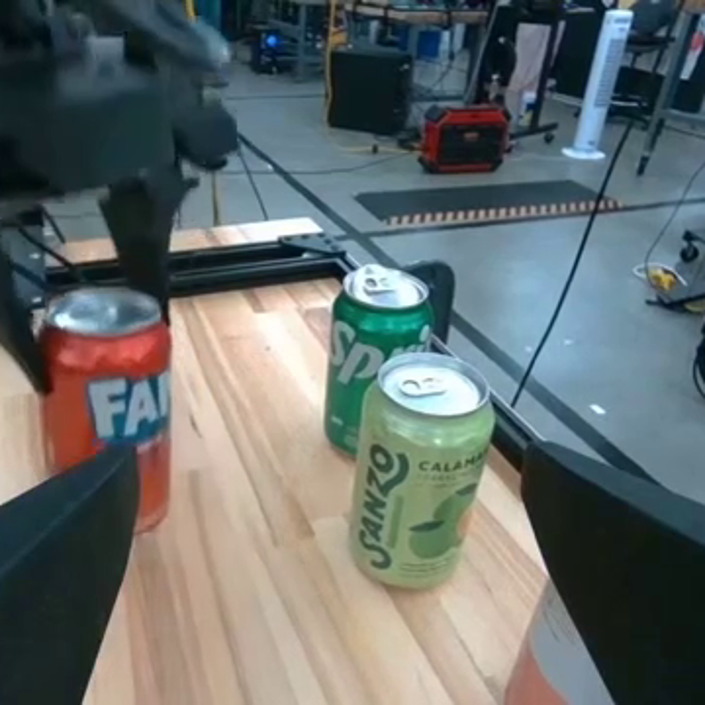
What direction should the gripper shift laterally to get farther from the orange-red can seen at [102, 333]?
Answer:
right
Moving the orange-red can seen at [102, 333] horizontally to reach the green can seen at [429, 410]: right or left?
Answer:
right
